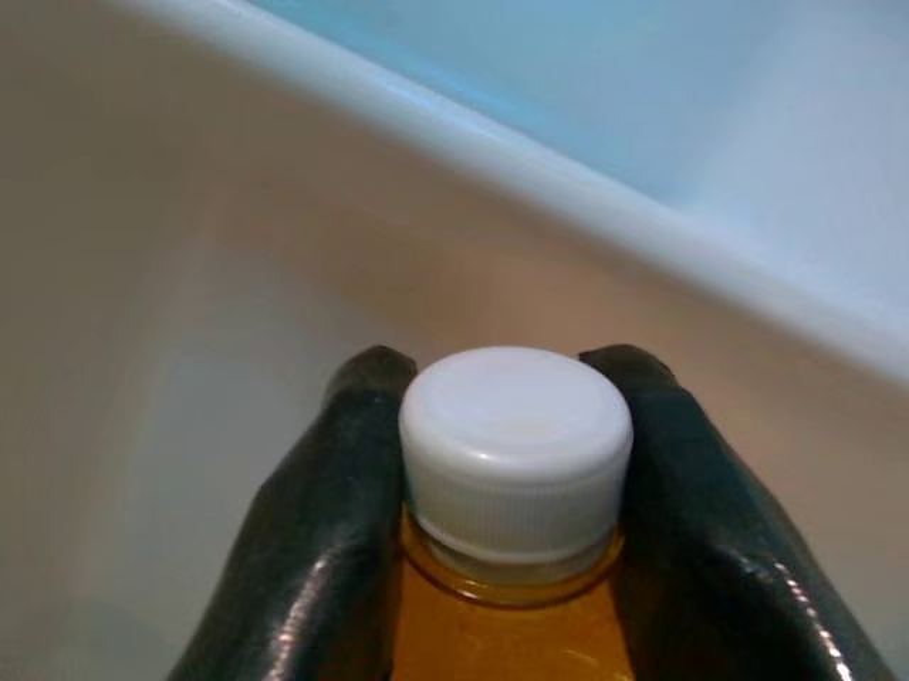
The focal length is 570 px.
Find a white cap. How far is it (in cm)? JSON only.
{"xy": [516, 433], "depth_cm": 6.2}
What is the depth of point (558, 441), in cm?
6.1
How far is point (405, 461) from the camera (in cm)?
6.5
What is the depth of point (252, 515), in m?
0.061
